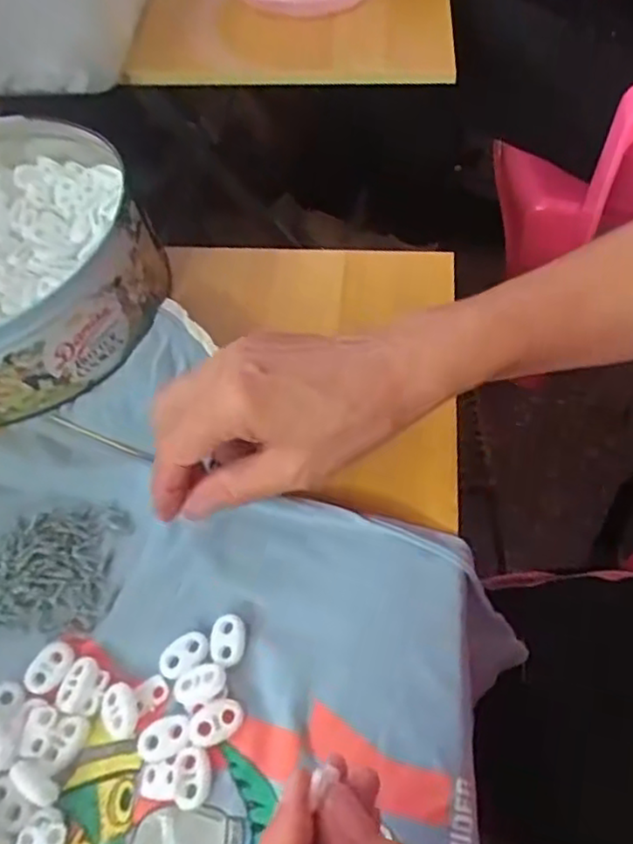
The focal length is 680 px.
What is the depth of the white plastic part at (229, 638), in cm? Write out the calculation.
Edges: (227, 614), (227, 668)
True span ≈ 2.5 cm
Apparent span = 668 − 614 = 54 px
Distance = focal length × true span / apparent span = 680 × 2.5 / 54 = 31.5 cm
